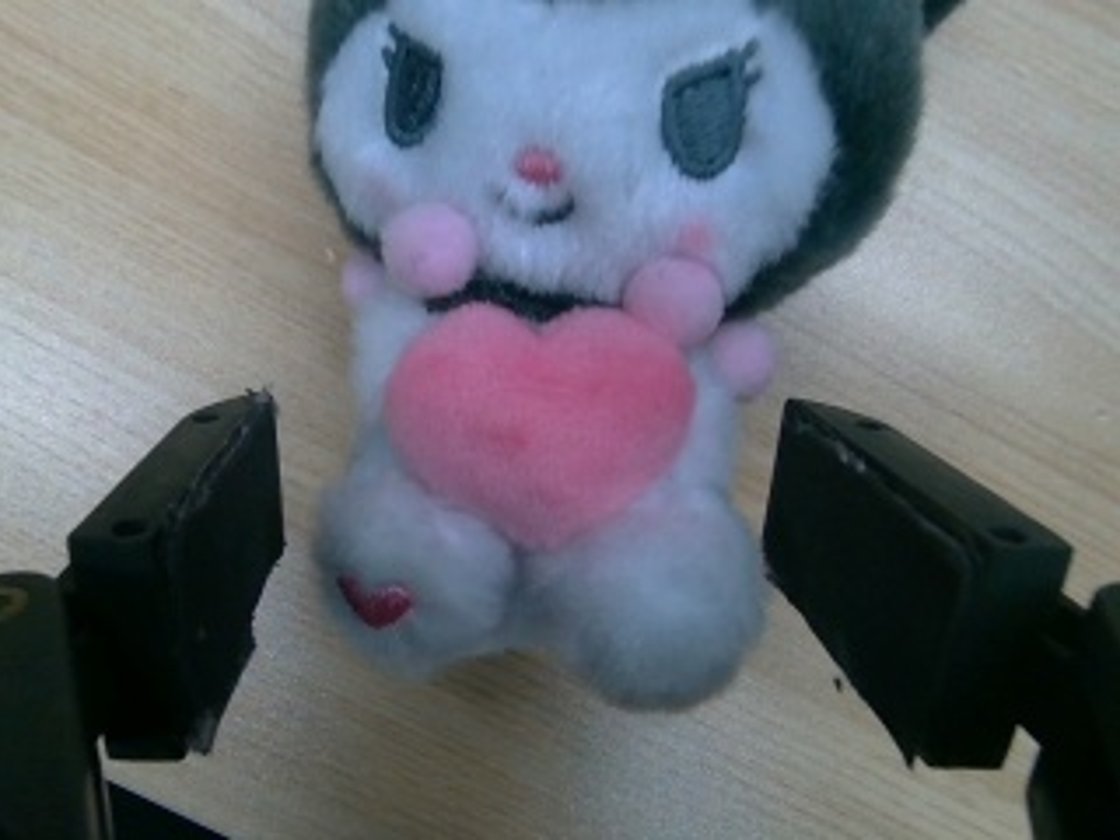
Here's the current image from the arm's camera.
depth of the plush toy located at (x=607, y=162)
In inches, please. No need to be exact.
3in.
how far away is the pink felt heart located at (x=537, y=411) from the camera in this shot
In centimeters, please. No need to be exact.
7cm.
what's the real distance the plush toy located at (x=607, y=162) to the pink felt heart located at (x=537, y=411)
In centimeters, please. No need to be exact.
3cm.
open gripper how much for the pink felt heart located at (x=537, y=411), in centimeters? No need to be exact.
3cm.
